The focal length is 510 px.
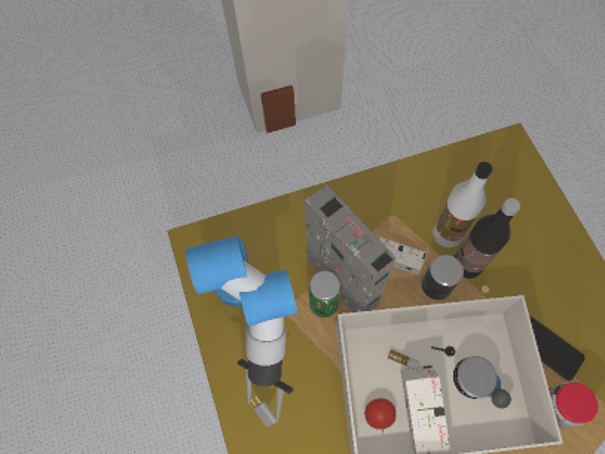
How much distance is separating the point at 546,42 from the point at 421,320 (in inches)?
78.01

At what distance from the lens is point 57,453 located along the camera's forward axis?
5.684 feet

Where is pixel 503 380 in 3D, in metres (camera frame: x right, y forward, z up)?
(0.448, 1.087, -0.342)

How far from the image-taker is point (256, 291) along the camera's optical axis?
81.9 centimetres

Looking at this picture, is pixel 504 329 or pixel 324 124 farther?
pixel 324 124

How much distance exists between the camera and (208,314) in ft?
3.863

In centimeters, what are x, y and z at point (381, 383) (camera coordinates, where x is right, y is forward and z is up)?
(17.5, 109.3, -34.6)

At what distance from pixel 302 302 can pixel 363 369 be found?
0.685 ft

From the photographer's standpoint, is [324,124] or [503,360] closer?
[503,360]

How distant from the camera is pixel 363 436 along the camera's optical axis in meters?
1.045

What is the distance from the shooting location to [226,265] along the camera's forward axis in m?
0.802

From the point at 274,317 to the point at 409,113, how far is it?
5.619 ft

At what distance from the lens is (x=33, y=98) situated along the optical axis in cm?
239.4

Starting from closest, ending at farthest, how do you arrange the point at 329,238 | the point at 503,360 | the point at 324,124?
the point at 329,238
the point at 503,360
the point at 324,124

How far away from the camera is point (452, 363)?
110.7 cm

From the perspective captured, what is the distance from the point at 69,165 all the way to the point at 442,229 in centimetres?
170.6

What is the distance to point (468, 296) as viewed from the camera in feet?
3.862
